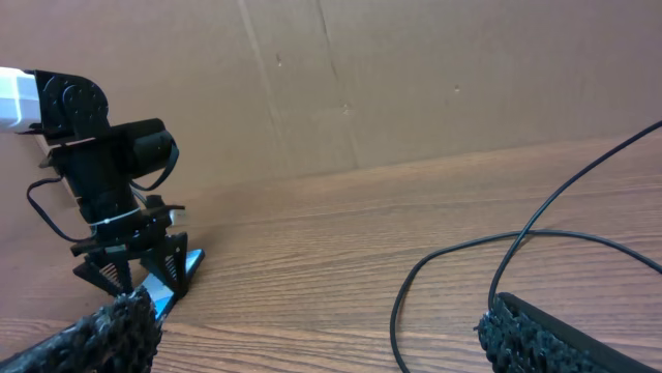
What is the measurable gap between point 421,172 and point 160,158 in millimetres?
405

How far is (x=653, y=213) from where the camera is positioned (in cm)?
34.7

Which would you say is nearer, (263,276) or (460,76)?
(263,276)

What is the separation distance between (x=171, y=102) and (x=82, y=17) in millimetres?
240

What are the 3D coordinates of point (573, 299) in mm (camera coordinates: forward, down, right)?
(283, 98, 209)

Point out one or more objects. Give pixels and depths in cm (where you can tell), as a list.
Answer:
- cable [449,249]
- cardboard wall [415,84]: 57.1 cm
- phone [166,285]: 41.7 cm

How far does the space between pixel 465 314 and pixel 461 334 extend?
2.1cm

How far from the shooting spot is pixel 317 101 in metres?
0.628

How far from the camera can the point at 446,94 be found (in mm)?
565

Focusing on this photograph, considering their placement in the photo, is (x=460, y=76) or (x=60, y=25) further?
(x=60, y=25)

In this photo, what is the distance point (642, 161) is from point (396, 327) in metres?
0.408

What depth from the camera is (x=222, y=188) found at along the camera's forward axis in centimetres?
77.6

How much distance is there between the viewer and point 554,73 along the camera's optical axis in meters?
0.510

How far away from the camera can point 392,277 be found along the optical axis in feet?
1.206

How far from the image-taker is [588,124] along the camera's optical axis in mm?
529

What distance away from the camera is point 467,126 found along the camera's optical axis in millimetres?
579

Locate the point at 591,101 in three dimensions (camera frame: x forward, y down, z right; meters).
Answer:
(0.514, -0.130, 0.407)

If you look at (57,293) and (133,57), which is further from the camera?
(133,57)
